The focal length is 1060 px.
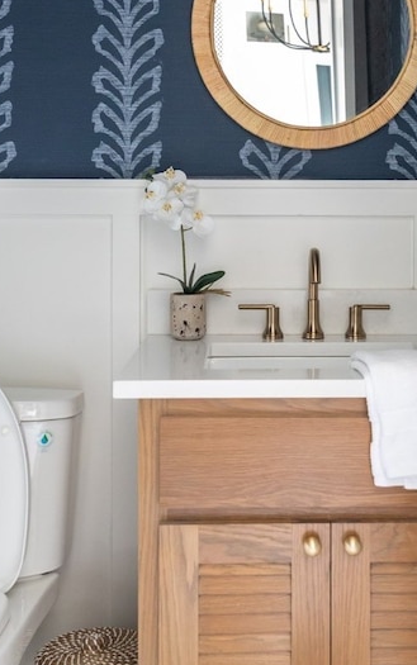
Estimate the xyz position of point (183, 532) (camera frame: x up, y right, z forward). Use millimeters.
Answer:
(-348, -43, 1897)

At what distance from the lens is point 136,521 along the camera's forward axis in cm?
258

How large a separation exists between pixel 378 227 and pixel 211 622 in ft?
3.41

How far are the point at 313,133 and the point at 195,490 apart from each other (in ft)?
3.22

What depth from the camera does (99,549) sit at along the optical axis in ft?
8.51

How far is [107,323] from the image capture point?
8.32 ft

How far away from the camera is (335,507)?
190 cm

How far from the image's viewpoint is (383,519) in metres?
1.90

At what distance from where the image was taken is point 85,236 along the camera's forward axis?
2511 mm

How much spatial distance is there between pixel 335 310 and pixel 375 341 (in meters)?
0.12

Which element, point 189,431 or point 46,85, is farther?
point 46,85

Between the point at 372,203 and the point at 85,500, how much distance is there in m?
0.98

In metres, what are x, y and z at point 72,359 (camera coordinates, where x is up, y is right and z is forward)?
(-0.06, -0.32, 2.55)

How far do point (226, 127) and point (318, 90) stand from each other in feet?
0.78

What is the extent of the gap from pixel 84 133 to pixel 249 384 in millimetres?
959

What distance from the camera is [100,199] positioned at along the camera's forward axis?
249 centimetres

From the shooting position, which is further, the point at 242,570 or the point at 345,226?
the point at 345,226

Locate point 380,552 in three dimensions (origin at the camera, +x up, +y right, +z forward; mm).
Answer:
(-386, 304, 1892)

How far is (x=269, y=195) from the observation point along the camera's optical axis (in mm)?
2496

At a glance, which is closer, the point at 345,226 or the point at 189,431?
the point at 189,431

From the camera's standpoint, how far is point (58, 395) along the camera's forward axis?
2.34m
